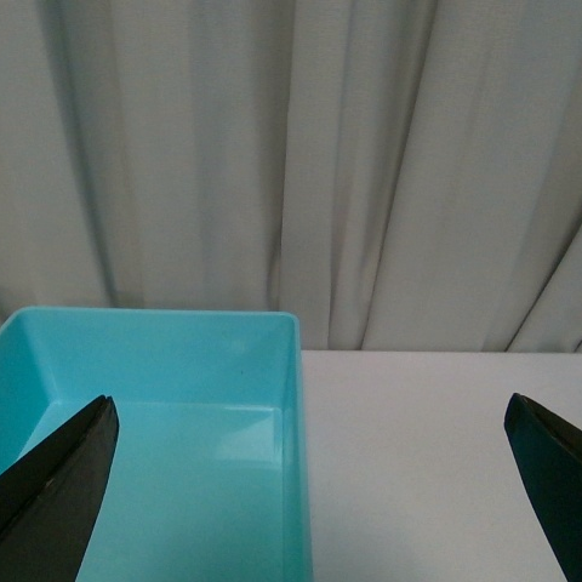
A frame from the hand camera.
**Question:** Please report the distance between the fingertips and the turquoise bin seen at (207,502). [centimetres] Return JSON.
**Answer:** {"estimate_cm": 30.6}

